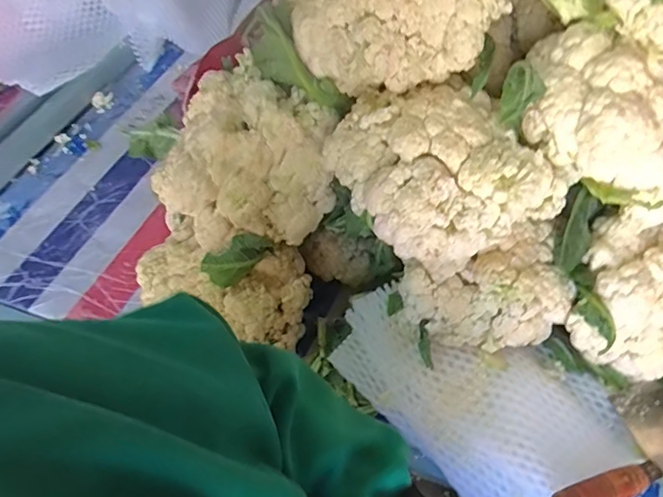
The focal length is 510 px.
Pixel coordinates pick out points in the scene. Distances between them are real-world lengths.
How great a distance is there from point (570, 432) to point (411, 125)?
0.318m

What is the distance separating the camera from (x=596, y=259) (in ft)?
1.504

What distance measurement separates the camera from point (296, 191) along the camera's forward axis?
0.490m

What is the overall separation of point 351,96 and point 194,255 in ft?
0.736

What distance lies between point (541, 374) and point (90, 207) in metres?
0.642

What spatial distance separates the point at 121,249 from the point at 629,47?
624 mm

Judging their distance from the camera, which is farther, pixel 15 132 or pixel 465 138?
pixel 15 132

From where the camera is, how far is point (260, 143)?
0.489 m

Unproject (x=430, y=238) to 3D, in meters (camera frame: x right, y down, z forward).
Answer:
(0.083, -0.007, 0.420)

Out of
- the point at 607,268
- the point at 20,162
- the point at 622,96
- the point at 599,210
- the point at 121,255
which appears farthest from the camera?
the point at 20,162

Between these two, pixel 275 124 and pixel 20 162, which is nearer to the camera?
pixel 275 124

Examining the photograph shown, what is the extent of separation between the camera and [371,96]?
49.3 cm

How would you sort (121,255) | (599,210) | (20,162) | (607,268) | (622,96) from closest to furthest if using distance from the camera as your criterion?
(622,96) → (607,268) → (599,210) → (121,255) → (20,162)

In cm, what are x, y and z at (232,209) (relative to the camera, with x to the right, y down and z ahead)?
(-9.1, -3.4, 49.6)

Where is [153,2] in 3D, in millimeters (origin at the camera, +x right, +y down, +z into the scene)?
(-287, -398, 917)

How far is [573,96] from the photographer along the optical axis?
1.354 feet

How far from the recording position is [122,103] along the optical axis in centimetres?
91.0

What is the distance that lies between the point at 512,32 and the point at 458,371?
35.0 centimetres

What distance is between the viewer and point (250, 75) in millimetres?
540

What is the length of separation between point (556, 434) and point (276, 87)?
43.1cm

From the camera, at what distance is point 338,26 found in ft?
1.536

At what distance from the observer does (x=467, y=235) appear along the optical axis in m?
0.425

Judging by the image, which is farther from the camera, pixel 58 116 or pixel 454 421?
pixel 58 116
